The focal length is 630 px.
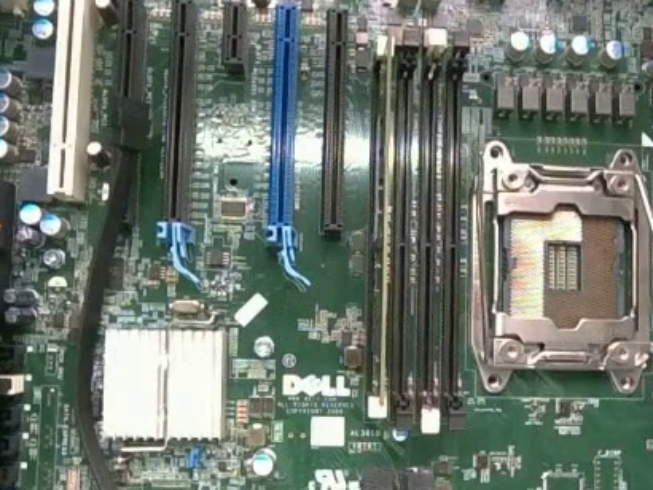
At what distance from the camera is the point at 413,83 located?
259mm

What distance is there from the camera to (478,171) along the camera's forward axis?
25.8 cm

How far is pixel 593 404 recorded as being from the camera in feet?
0.810

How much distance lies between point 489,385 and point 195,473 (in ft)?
0.400

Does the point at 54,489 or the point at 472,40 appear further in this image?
the point at 472,40

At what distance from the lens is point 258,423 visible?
0.244m

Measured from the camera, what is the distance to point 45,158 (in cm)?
25.8

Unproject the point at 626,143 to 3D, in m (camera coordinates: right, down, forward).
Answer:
(0.128, -0.043, 0.263)

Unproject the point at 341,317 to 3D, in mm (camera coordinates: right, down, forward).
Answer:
(6, 29, 251)

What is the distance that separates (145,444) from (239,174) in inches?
4.43

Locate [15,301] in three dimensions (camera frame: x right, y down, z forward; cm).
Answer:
(-11.6, 2.1, 24.0)

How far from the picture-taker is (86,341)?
24.3 cm

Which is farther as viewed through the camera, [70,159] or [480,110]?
[480,110]

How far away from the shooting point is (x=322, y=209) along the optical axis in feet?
0.815

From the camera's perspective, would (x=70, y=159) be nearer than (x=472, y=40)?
Yes

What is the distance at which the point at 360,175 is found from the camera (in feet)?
0.849

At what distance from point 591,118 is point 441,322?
0.355 feet

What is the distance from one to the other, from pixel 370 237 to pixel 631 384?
12.5 cm

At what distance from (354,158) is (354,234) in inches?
1.25

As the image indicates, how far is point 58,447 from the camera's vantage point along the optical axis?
24.2 centimetres

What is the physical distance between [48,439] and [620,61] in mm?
278
